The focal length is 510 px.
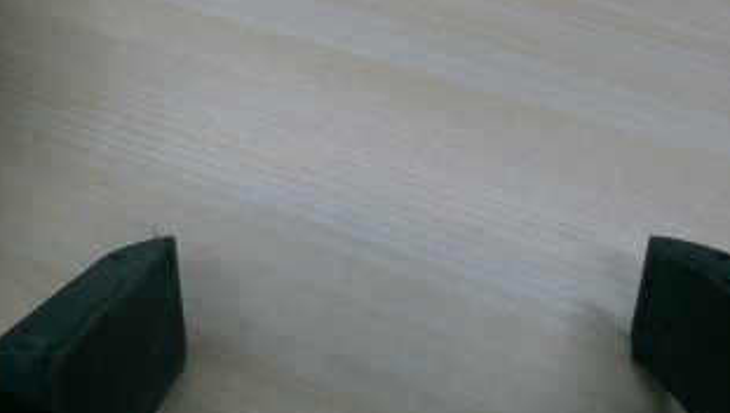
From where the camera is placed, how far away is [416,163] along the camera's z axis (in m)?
0.124

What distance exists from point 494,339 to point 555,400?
0.016 m

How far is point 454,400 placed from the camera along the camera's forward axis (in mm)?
97

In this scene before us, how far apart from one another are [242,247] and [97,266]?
0.041m

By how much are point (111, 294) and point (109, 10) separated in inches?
4.71

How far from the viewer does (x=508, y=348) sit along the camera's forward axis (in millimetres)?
102

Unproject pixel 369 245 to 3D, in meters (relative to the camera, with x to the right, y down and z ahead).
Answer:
(0.001, 0.009, 0.113)

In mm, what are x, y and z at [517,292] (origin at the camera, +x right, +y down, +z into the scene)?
(32, 18, 108)

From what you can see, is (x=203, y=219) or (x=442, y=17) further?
(x=442, y=17)

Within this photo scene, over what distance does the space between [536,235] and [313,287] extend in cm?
5.1

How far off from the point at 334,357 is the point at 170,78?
88 millimetres

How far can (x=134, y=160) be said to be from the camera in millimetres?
125

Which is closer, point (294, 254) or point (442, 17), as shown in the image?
point (294, 254)

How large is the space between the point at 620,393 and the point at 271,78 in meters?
0.110

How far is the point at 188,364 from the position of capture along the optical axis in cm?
10.1

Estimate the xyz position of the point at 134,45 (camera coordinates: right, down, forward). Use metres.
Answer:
(-0.065, -0.045, 0.145)

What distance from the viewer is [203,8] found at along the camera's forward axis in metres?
0.152

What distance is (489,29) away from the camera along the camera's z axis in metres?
0.145

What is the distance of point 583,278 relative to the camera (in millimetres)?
109

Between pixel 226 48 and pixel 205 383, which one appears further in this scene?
pixel 226 48

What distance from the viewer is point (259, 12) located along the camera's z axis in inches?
5.92
